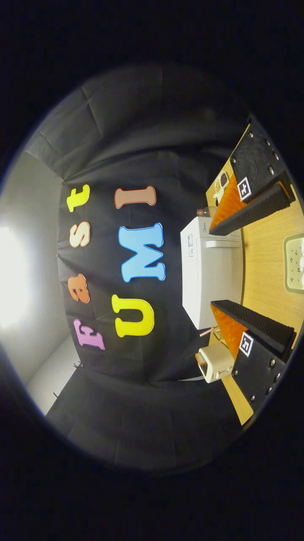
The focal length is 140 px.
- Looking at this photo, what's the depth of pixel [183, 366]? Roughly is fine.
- Roughly 85 cm.
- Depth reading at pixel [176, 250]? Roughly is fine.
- Roughly 81 cm.
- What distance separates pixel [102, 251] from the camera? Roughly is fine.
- Roughly 83 cm.
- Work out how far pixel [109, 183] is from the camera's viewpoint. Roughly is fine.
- Roughly 77 cm.
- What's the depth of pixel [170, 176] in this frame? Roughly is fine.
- Roughly 74 cm.
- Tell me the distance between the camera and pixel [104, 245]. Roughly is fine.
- Roughly 82 cm.
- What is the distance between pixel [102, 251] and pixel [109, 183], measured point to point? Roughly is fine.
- Roughly 47 cm.
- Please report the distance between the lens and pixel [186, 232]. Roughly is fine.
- Roughly 54 cm.
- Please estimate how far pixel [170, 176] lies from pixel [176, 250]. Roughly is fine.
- Roughly 48 cm.
